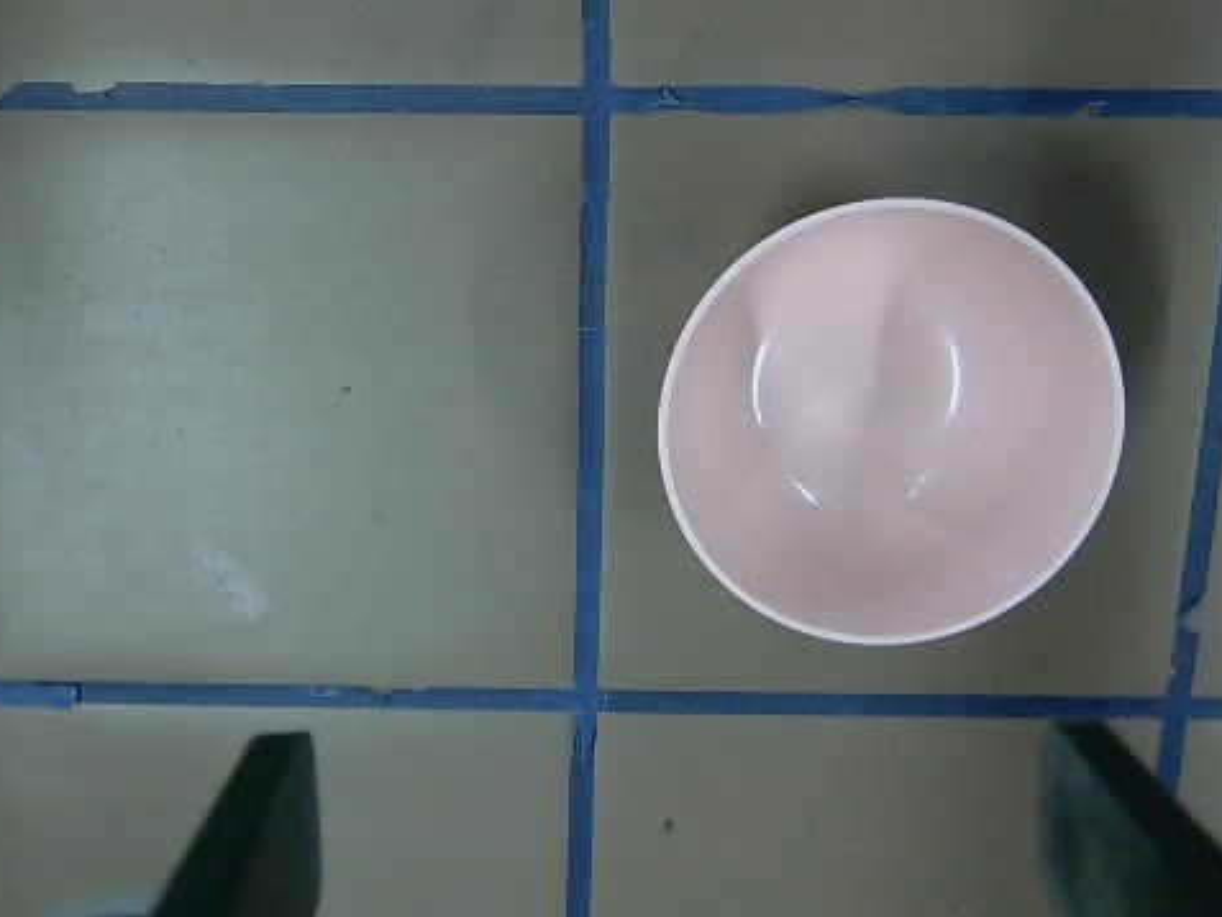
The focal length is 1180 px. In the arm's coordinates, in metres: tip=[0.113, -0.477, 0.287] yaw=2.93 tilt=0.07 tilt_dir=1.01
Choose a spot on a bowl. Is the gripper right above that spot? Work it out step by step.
Bowl: at (892, 416)
Where the gripper would land: (633, 358)
Gap right in the image ≈ 0.097 m
Gap up in the image ≈ -0.023 m
Image right, in the arm's axes = (cos(yaw), sin(yaw)) = (cos(2.93), sin(2.93)) = (-0.978, 0.210)
Image up, in the arm's axes = (-sin(yaw), cos(yaw)) = (-0.210, -0.978)
Move = gap right * image right + gap up * image up = 0.097 * (-0.978, 0.210) + (-0.023) * (-0.210, -0.978) = (-0.090, 0.043) m
Goal = tip + move = (0.113, -0.477) + (-0.090, 0.043) = (0.023, -0.434) m
Distance to move = sqrt((-0.090)^2 + 0.043^2) = 0.100 m
Lined up (within 0.02 m)? 0.100 >= 0.02, so no
